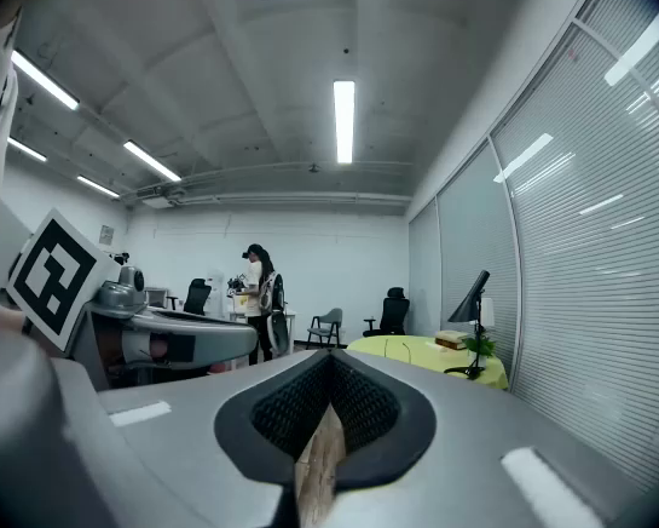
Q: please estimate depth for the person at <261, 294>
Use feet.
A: 6.2 feet.
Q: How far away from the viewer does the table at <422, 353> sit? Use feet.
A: 3.5 feet.
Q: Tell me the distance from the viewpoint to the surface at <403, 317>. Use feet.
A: 9.0 feet.
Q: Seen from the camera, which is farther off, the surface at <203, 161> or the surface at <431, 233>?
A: The surface at <203, 161>.
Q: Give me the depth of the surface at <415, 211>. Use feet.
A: 9.4 feet.
